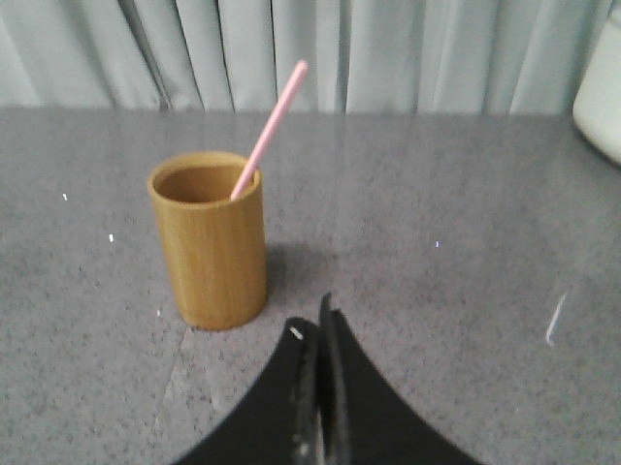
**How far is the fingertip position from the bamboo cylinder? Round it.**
around 9 inches

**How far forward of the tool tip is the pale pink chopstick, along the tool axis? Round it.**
around 10 inches

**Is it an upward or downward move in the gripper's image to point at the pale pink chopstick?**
up

